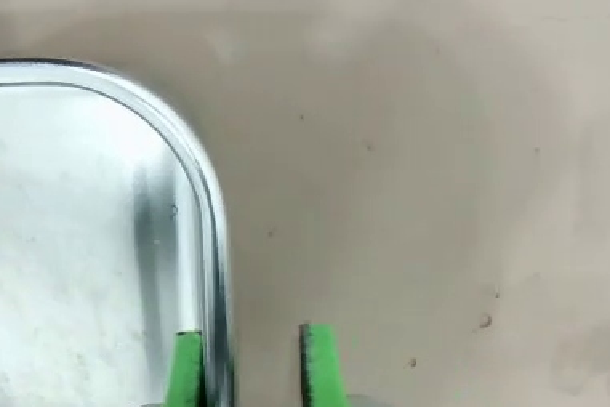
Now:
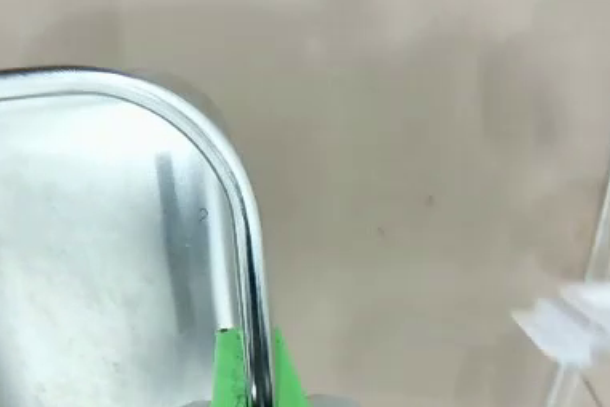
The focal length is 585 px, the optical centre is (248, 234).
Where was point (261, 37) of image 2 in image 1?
[249, 71]
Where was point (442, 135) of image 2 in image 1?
[520, 232]
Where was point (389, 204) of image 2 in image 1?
[431, 327]
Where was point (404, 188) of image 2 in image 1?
[455, 306]
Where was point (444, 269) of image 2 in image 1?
[490, 403]
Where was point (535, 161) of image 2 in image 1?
out of view
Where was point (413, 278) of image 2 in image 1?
out of view
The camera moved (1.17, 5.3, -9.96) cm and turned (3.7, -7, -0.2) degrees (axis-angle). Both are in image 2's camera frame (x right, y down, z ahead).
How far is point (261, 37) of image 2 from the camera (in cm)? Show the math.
Match in image 1: (249, 71)
Lens distortion: too large to triangulate
Estimated depth ≈ 24.0 cm
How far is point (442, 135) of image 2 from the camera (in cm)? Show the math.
Match in image 1: (520, 232)
Lens distortion: too large to triangulate
Estimated depth ≈ 24.5 cm
